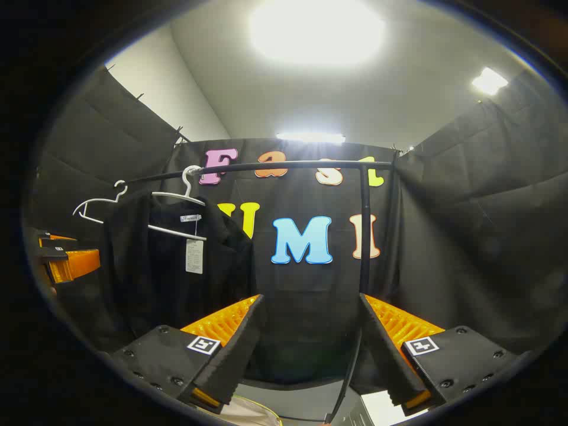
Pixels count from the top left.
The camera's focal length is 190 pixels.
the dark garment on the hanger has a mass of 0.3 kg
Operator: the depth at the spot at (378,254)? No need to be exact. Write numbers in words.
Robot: Ninety-nine centimetres.
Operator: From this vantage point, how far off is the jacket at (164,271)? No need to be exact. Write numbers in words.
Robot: Thirty-eight centimetres.
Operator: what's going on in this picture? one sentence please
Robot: a fisheye view past a gripper's two orange and black fingers shows a dark garment and white hangers on a black rack, with colourful letters spelling "fast umi" on black curtains behind.
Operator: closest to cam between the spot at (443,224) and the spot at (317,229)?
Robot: The spot at (443,224).
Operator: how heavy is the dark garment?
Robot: 0.3 kg
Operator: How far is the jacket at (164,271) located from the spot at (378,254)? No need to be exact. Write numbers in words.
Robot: One hundred six centimetres.
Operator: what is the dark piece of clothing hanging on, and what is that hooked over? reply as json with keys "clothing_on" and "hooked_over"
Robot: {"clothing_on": "white hanger", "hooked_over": "black rack bar"}
